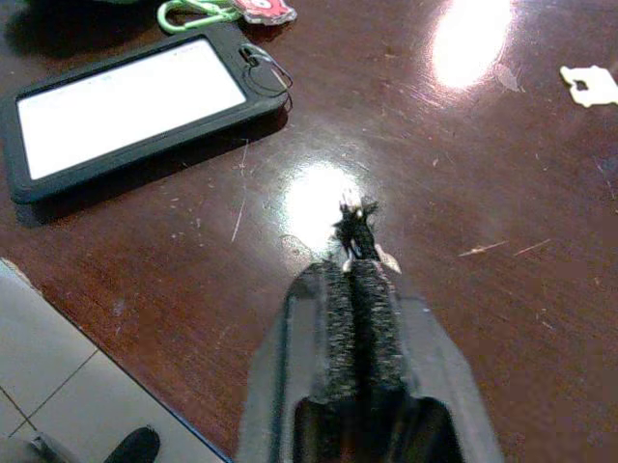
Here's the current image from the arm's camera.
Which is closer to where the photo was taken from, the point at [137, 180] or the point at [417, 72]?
the point at [137, 180]
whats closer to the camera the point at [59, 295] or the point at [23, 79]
the point at [59, 295]
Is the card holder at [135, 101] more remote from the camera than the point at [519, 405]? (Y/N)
Y
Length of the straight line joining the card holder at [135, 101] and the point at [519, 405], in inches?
6.2 in
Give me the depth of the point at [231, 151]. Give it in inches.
5.7 in
